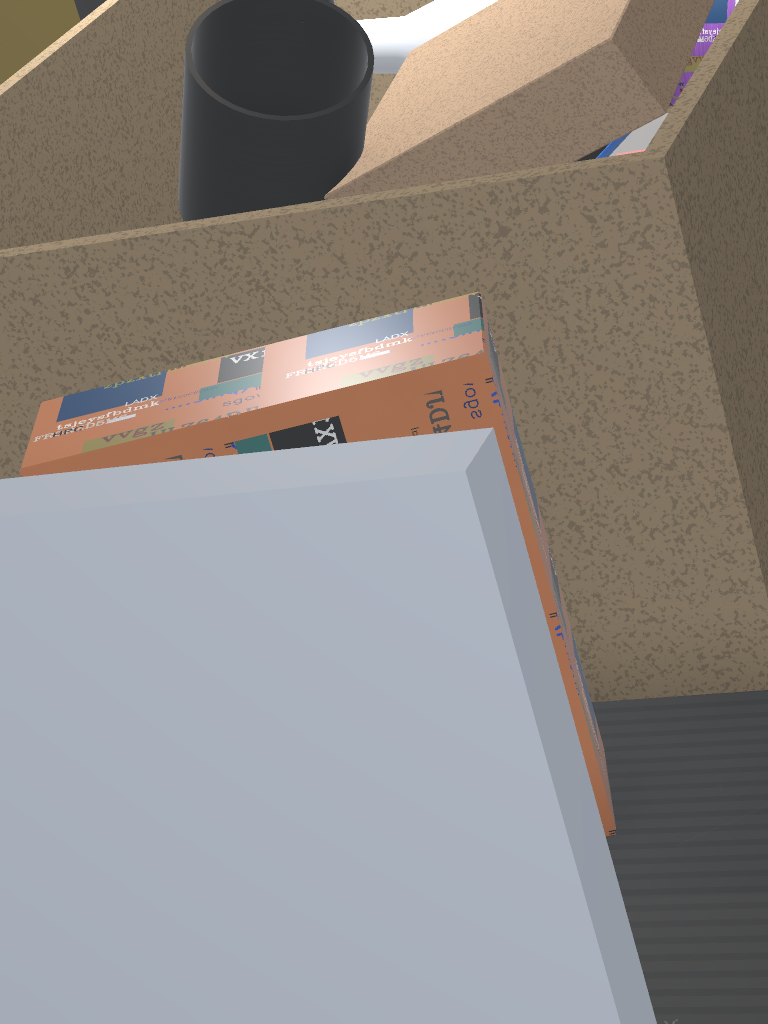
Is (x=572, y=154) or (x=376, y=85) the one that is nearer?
(x=572, y=154)

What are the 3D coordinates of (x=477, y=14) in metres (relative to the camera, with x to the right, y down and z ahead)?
(0.048, -0.257, 1.382)

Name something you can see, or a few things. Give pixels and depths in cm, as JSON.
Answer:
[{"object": "box", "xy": [525, 89], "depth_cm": 123.4}]

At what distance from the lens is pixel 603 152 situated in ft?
4.87

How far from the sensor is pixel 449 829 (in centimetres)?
59.6

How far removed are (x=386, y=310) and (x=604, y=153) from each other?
0.51m

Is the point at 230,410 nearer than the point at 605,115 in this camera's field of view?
Yes

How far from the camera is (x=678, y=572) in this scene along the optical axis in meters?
1.02

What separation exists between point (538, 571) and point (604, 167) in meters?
0.15

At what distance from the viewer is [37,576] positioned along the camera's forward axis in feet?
1.97

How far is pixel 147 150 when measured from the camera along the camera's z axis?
143.3cm

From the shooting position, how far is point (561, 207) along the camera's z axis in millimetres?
965

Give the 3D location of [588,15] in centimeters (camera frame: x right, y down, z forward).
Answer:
(9.6, -23.2, 125.3)

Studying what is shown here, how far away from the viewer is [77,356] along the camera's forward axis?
1.06 m

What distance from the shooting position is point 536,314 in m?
0.99

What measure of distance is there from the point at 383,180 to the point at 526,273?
32.0 cm

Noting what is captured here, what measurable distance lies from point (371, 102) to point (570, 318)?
0.67m
